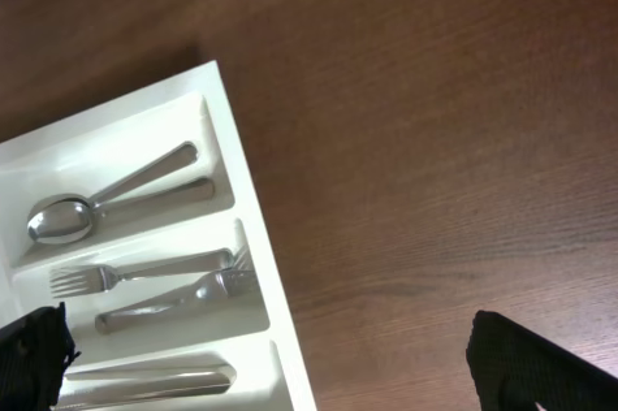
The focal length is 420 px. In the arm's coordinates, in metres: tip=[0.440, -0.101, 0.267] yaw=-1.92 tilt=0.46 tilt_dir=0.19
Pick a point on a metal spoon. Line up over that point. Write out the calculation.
Metal spoon: at (63, 215)
Where the gripper would land: (347, 205)
Gap right in the image ≈ -0.272 m
Gap up in the image ≈ -0.016 m
Image right, in the arm's axes = (cos(yaw), sin(yaw)) = (cos(-1.92), sin(-1.92)) = (-0.342, -0.940)
Image up, in the arm's axes = (-sin(yaw), cos(yaw)) = (0.940, -0.342)
Move = gap right * image right + gap up * image up = -0.272 * (-0.342, -0.940) + (-0.016) * (0.940, -0.342) = (0.078, 0.261) m
Target = tip + move = (0.440, -0.101) + (0.078, 0.261) = (0.518, 0.160) m
Distance to move = sqrt(0.078^2 + 0.261^2) = 0.272 m
Already lined up (within 0.02 m)? 0.272 >= 0.02, so no
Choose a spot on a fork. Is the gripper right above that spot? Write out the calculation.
Fork: at (94, 280)
Where the gripper would land: (347, 205)
Gap right in the image ≈ -0.248 m
Gap up in the image ≈ -0.082 m
Image right, in the arm's axes = (cos(yaw), sin(yaw)) = (cos(-1.92), sin(-1.92)) = (-0.342, -0.940)
Image up, in the arm's axes = (-sin(yaw), cos(yaw)) = (0.940, -0.342)
Move = gap right * image right + gap up * image up = -0.248 * (-0.342, -0.940) + (-0.082) * (0.940, -0.342) = (0.008, 0.261) m
Target = tip + move = (0.440, -0.101) + (0.008, 0.261) = (0.448, 0.160) m
Distance to move = sqrt(0.008^2 + 0.261^2) = 0.261 m
Lined up (within 0.02 m)? 0.261 >= 0.02, so no
